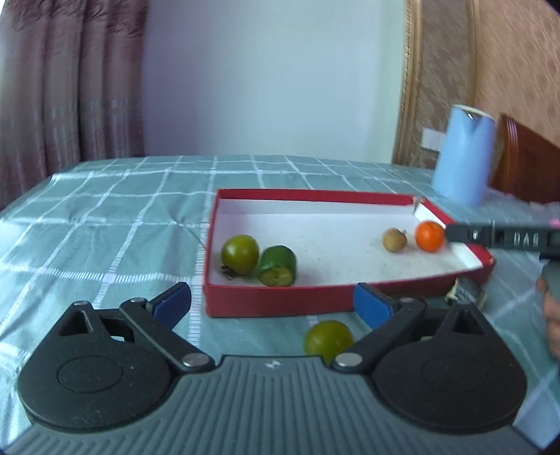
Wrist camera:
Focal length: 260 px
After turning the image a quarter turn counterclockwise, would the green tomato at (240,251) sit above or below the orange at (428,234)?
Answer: below
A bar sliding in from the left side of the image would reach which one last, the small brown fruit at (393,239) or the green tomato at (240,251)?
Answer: the small brown fruit
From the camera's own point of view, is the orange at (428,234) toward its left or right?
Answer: right
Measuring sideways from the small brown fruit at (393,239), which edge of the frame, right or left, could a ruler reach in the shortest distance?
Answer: right
